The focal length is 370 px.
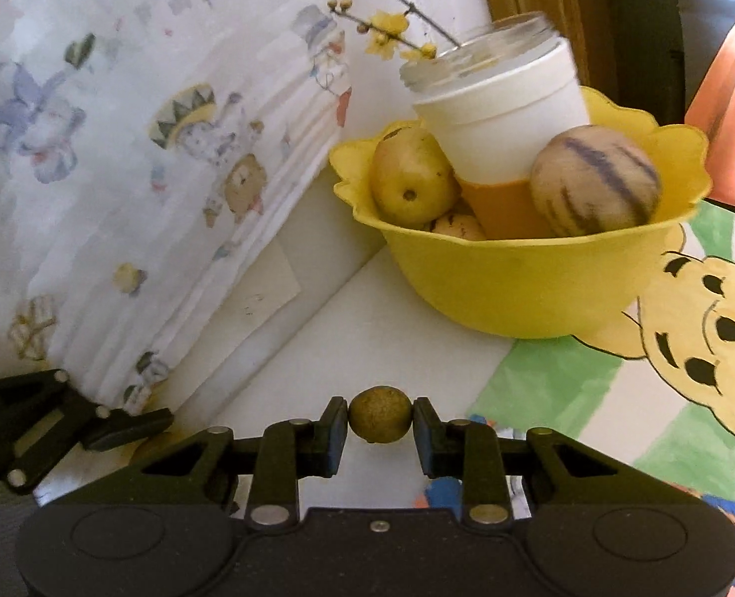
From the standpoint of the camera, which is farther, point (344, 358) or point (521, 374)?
point (344, 358)

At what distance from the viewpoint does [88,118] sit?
98 mm

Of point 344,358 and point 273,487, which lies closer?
point 273,487

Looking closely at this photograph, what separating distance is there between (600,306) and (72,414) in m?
0.22

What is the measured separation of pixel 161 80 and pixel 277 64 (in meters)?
0.05

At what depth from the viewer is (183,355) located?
0.15 m

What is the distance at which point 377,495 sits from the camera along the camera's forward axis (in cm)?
14.3

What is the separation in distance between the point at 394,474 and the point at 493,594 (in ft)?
0.39

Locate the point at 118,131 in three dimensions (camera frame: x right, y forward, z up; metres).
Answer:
(-0.094, 0.107, 0.064)

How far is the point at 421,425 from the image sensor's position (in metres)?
0.11

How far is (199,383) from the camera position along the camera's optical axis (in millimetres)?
183

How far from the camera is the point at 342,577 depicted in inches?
1.61

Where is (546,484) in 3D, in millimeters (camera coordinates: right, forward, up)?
(36, 63, -37)

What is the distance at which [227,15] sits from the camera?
0.11 m

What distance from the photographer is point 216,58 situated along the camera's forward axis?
0.376ft

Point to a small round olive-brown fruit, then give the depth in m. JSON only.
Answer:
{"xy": [381, 419], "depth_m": 0.116}

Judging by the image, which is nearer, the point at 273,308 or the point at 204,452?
the point at 204,452

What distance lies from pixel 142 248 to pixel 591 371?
204 millimetres
